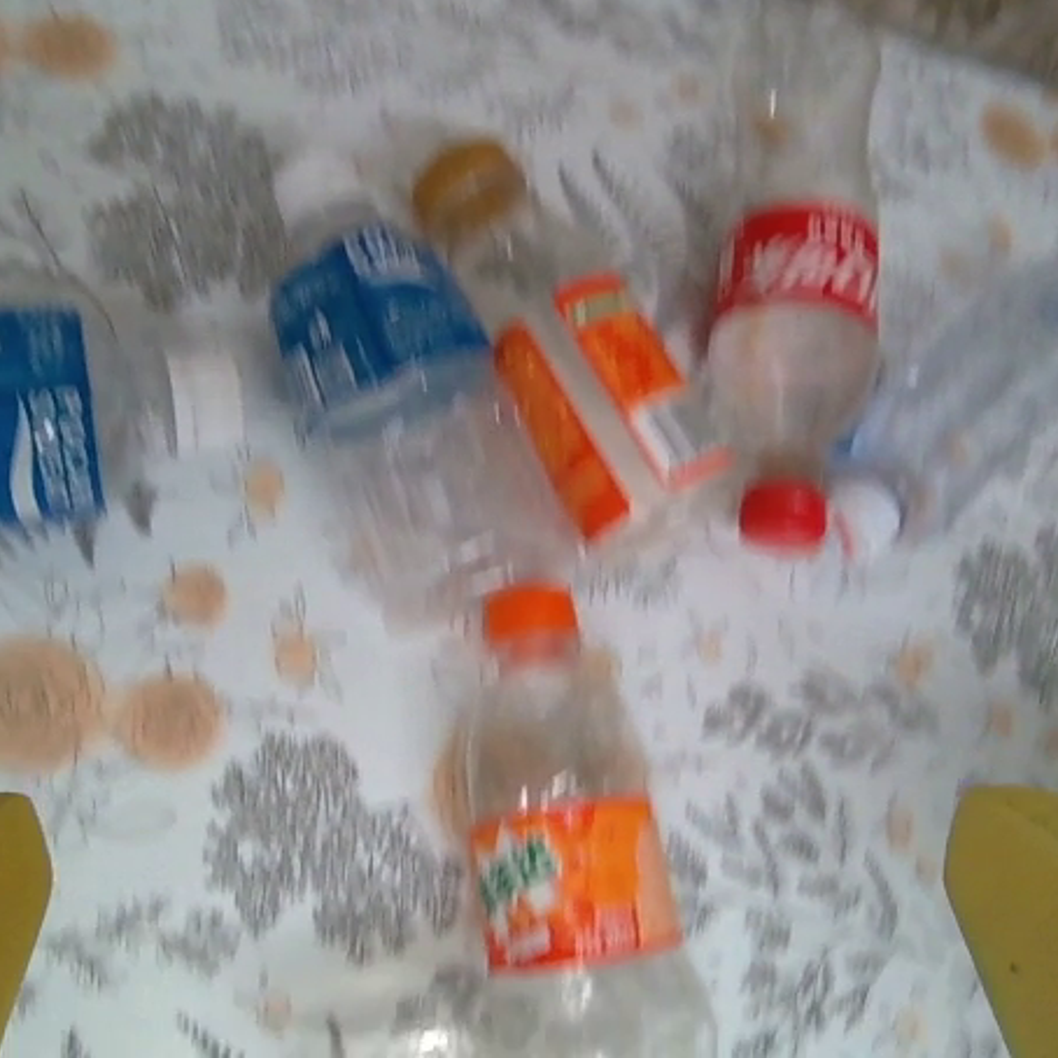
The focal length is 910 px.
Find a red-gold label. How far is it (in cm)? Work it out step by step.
Position in the image: (572, 877)
Edge pixels: (480, 898), (665, 869)
Size in the image = sqrt((665 - 480)**2 + (898 - 869)**2) = 187 px
Physical size ~ 5.3 cm
Depth = focal length * physical size / size in the image = 910 * 5.3 / 187 = 25.8 cm
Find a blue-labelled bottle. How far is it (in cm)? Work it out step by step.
Position in the image: (453, 511)
Edge pixels: (295, 159), (484, 593)
Size in the image = sqrt((484 - 295)**2 + (593 - 159)**2) = 473 px
Physical size ~ 15.7 cm
Depth = focal length * physical size / size in the image = 910 * 15.7 / 473 = 30.2 cm
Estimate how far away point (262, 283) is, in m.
0.330
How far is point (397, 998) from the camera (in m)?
0.275
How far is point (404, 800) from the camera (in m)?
0.292
